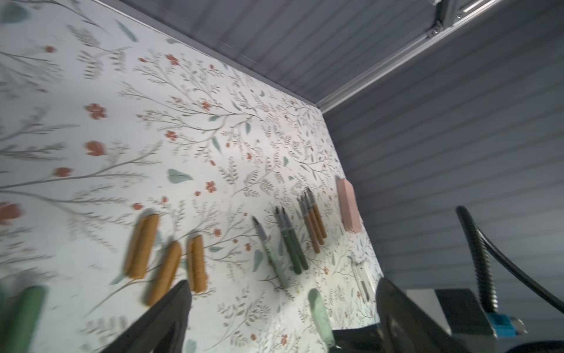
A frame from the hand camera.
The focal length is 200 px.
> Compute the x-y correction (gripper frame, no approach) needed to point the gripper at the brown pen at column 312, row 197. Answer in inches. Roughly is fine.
You'd move 3 in to the right and 7 in down.
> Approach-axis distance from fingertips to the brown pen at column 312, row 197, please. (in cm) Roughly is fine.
Around 35 cm to go.
